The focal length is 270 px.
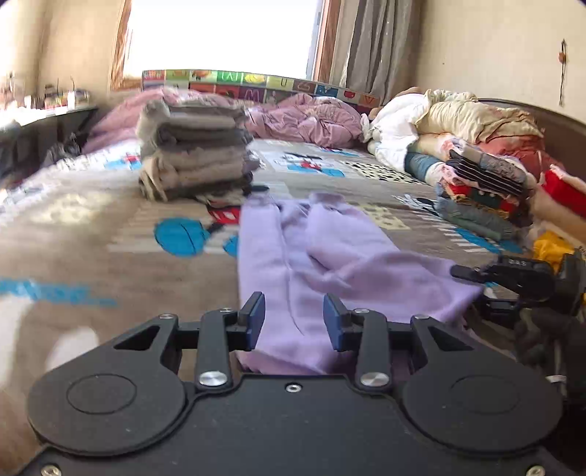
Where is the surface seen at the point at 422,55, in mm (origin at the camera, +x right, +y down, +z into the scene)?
(1016, -1433, 1634)

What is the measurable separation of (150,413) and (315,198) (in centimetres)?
46.0

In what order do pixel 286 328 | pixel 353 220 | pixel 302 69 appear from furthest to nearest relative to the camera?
pixel 302 69 > pixel 353 220 > pixel 286 328

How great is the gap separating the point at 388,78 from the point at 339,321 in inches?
84.45

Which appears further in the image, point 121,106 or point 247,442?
point 121,106

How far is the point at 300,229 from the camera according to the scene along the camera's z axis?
39.3 cm

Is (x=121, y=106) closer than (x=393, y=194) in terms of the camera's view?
No

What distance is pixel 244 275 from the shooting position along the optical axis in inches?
10.74

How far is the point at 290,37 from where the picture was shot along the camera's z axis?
5.241 ft

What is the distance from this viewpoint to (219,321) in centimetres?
9.2

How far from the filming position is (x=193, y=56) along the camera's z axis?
1458 mm

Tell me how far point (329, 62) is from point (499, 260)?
75.17 inches

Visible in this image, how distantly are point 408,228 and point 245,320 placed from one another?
45.9 cm

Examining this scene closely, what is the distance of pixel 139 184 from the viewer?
499mm

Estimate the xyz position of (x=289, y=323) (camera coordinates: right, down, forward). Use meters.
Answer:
(-0.004, 0.070, 0.212)

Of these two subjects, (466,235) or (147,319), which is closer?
(147,319)

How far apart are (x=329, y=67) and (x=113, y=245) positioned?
190.5 centimetres

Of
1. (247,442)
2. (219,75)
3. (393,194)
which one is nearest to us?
(247,442)

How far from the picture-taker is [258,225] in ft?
1.210

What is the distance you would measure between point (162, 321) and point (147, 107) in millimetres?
454

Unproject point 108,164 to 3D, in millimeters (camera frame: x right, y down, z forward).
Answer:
(-586, -225, 691)

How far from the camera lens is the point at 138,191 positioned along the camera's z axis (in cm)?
49.4

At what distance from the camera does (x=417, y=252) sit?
0.412 m
